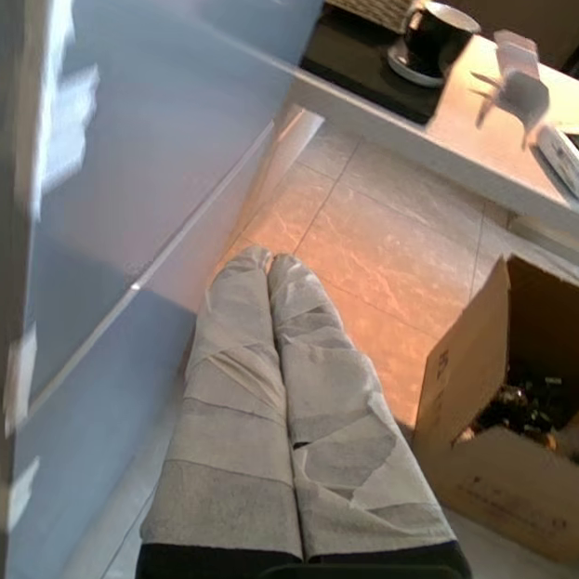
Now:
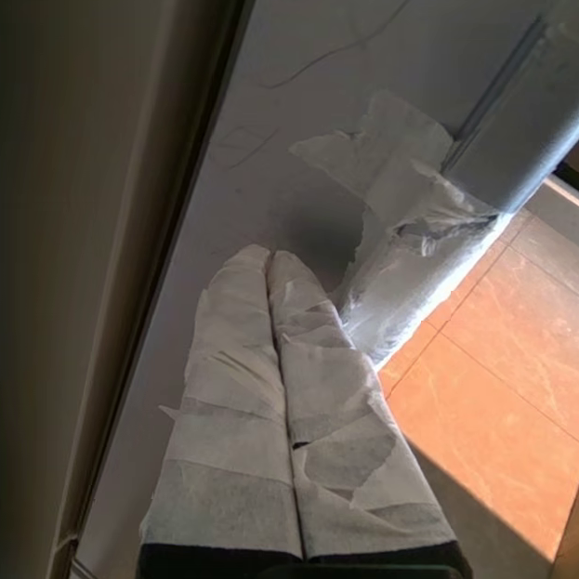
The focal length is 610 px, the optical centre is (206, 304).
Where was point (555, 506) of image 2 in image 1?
[409, 384]
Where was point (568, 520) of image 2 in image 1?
[421, 393]
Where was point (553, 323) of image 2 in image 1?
[385, 240]
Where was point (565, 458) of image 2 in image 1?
[411, 345]
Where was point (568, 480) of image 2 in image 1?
[416, 362]
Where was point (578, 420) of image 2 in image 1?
[416, 313]
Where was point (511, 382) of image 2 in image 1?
[358, 292]
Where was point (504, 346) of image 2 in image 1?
[347, 264]
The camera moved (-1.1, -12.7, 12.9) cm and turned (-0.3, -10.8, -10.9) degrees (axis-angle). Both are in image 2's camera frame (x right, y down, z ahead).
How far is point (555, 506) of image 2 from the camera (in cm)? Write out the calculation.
In image 1: (409, 384)
Lens distortion: too large to triangulate
Depth by eye ~ 134.8 cm
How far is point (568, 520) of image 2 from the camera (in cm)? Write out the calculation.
In image 1: (421, 393)
Lens distortion: too large to triangulate
Depth by eye ~ 133.4 cm
